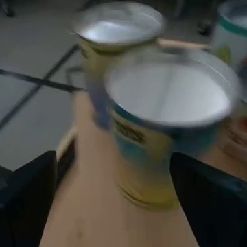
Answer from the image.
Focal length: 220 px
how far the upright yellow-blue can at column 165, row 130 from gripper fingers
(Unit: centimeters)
2.8 centimeters
